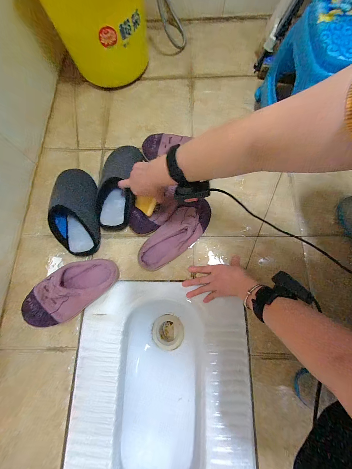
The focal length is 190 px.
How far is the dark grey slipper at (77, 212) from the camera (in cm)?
52.8
